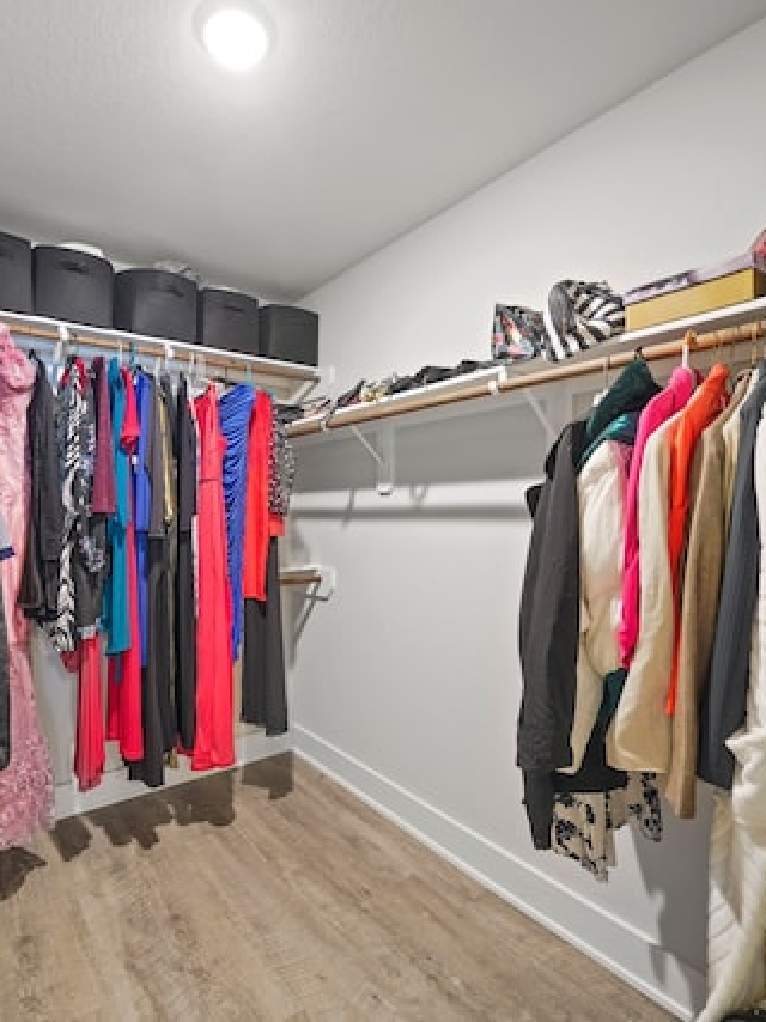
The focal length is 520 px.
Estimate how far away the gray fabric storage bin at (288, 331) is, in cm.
243.9
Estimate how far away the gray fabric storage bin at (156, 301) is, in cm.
206.1
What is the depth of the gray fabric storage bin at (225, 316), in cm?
224.6
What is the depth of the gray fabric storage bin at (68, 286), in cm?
189.6
